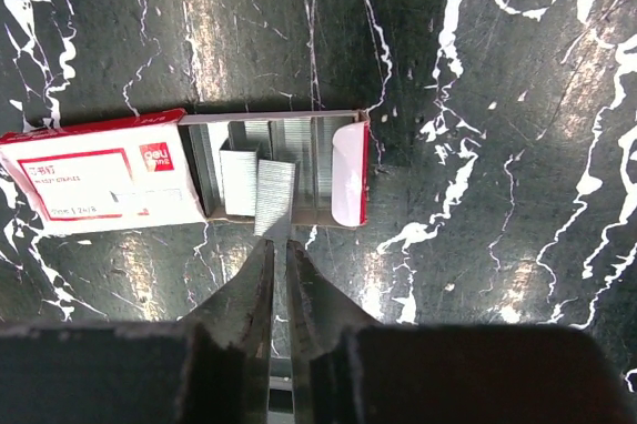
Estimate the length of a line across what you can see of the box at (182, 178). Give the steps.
Physical span ≈ 4.0 cm
Edge pixels: (181, 109), (183, 222)
Apparent span = √((183 − 181)² + (222 − 109)²) = 113 px
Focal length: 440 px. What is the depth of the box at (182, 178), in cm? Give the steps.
Depth = focal length × physical span ÷ apparent span = 440 × 4.0 ÷ 113 = 15.6 cm
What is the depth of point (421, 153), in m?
0.141
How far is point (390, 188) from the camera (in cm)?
15.0
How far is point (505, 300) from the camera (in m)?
0.169
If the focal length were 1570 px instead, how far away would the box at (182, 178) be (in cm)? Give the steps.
Depth = focal length × physical span ÷ apparent span = 1570 × 4.0 ÷ 113 = 55.6 cm
